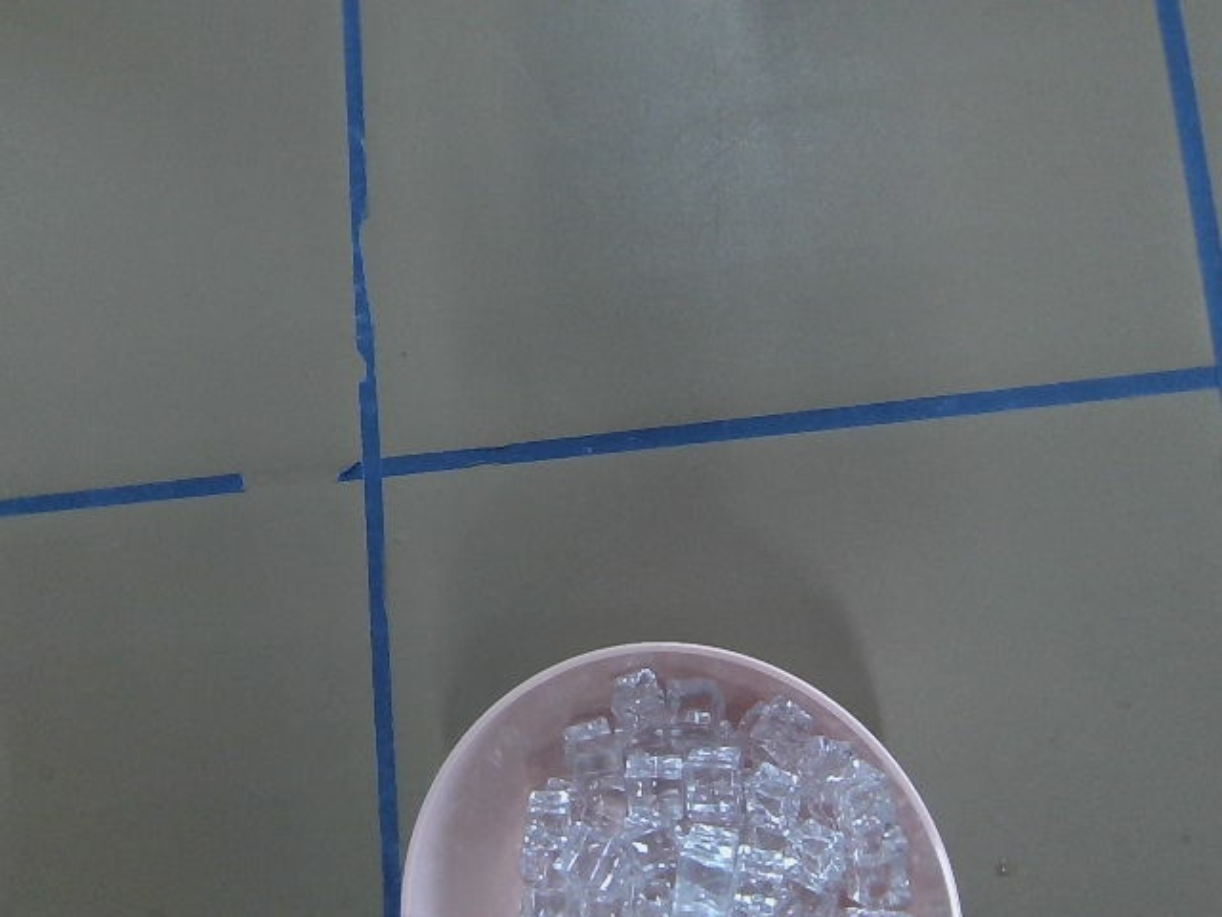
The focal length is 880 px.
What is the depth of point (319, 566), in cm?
45.6
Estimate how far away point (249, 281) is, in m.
0.478
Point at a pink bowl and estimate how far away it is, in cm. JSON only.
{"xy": [461, 874], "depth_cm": 36.2}
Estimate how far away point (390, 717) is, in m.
0.442
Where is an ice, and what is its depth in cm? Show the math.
Pixel: (707, 851)
Opposite edges: (678, 869), (732, 874)
Span in the image = sqrt((732 - 678)**2 + (874 - 869)**2) = 54 px
True span ~ 2.2 cm
Depth = focal length * true span / span in the image = 880 * 2.2 / 54 = 35.9 cm
